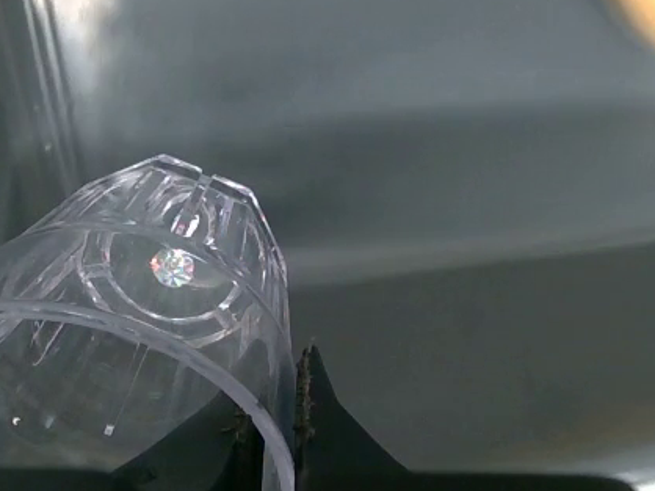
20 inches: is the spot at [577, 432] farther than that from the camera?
No.
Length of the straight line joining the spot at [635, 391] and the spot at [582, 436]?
About 1.5 inches.
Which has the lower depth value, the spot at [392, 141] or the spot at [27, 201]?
The spot at [27, 201].
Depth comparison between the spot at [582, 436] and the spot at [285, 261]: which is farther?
The spot at [285, 261].
